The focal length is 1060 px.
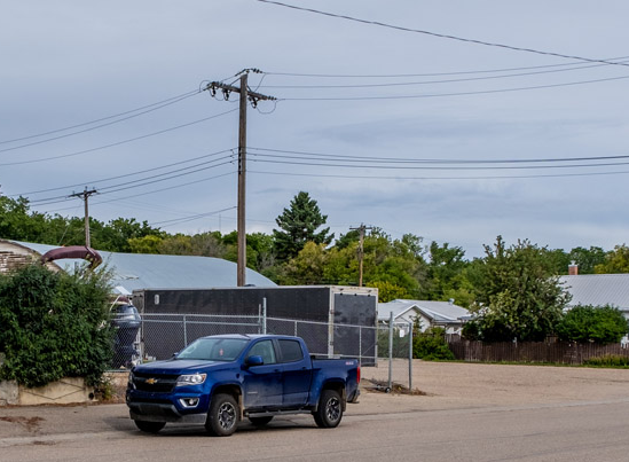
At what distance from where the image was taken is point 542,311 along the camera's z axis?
63846mm

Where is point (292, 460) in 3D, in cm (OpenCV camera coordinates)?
(-30, 312, 1447)

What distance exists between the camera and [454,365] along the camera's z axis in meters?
59.1

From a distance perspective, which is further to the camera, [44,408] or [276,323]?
[276,323]

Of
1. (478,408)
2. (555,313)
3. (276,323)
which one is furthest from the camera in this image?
(555,313)

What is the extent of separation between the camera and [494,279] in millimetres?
65539

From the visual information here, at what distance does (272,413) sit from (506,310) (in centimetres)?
4679

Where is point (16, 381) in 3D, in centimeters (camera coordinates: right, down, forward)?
(-595, 301, 2069)

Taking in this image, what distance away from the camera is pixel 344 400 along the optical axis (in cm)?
2053

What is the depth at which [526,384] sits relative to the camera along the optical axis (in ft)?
131

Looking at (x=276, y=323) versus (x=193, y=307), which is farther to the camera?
(x=193, y=307)

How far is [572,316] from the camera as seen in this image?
63.7 m

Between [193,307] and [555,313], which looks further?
[555,313]

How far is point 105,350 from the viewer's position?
2222 cm

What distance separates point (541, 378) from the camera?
4457 cm

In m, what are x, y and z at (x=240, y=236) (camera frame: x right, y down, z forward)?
(-2.54, 0.20, 36.18)

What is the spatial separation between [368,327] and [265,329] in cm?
549

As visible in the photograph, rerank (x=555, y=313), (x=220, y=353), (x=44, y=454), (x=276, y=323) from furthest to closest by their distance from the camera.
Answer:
(x=555, y=313) → (x=276, y=323) → (x=220, y=353) → (x=44, y=454)

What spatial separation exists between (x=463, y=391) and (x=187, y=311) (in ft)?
38.1

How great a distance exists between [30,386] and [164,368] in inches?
200

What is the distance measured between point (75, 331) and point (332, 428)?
5641mm

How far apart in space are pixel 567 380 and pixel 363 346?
39.3 feet

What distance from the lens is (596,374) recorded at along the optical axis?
50.6 meters
